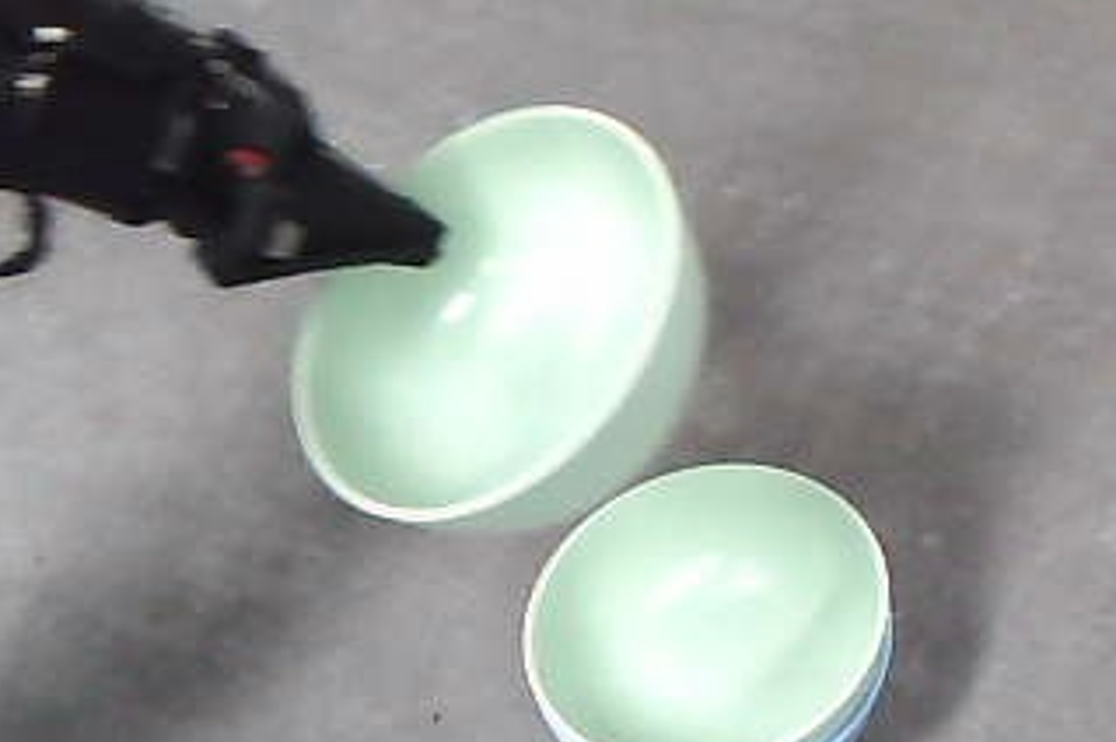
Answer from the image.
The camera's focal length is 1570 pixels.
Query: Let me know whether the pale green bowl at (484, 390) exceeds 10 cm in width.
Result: yes
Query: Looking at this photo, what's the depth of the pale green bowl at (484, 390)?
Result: 56.7 cm
